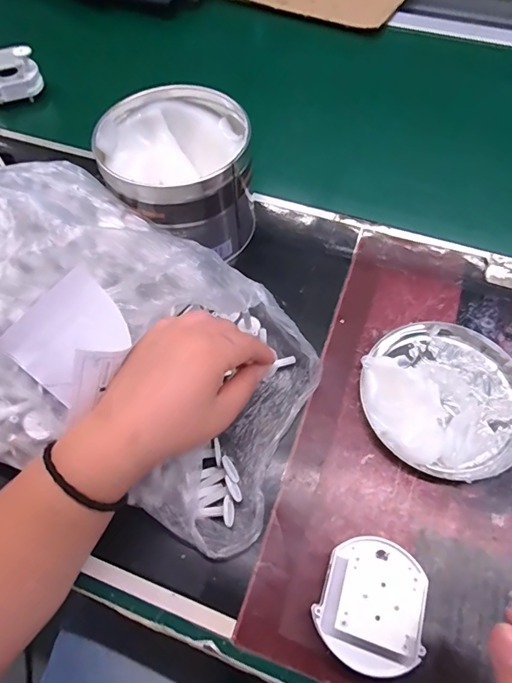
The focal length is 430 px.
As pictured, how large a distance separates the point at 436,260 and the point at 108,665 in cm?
48.7

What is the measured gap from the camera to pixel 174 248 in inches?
12.41

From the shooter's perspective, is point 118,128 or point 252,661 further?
point 118,128

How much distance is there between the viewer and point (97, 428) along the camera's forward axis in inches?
9.44

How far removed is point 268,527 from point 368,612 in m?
0.084

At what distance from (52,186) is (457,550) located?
1.287 feet

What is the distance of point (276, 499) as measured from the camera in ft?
0.993

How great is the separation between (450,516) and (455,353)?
13.3 centimetres

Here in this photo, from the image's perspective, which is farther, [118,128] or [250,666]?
[118,128]

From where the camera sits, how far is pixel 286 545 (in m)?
0.289

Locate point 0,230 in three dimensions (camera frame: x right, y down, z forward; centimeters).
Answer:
(-16.8, -7.3, 28.4)

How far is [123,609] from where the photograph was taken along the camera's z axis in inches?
10.86

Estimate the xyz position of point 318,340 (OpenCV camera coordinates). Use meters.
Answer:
(0.054, 0.000, 0.367)

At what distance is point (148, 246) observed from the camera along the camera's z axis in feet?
1.010

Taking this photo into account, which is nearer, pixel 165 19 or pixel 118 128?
pixel 118 128

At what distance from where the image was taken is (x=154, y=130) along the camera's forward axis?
1.311 feet

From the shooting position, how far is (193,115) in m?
0.393

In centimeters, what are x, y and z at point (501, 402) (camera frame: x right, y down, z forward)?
(19.6, 4.9, 33.7)

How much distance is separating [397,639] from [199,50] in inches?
29.91

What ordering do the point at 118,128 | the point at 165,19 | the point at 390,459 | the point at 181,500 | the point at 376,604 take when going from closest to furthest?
the point at 376,604, the point at 181,500, the point at 390,459, the point at 118,128, the point at 165,19

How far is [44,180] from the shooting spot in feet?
1.078

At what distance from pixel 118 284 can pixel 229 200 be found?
124 millimetres

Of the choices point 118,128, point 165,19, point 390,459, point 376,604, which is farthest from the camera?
point 165,19
